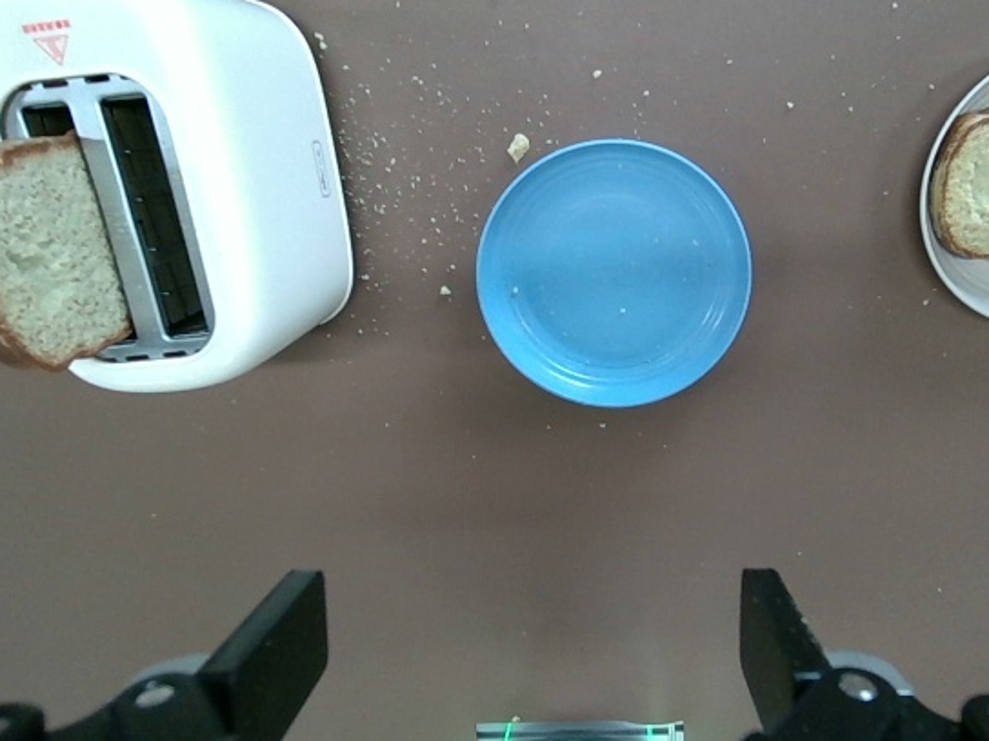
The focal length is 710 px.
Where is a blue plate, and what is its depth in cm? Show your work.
Position in the image: (615, 271)
Opposite edges: (477, 274), (751, 274)
Size in the image = 751 - 477 = 274 px
Real size ≈ 19.8 cm
Depth = focal length × real size / size in the image = 710 × 19.8 / 274 = 51.3 cm
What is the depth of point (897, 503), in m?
0.577
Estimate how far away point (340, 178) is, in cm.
51.7
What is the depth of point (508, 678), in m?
0.644
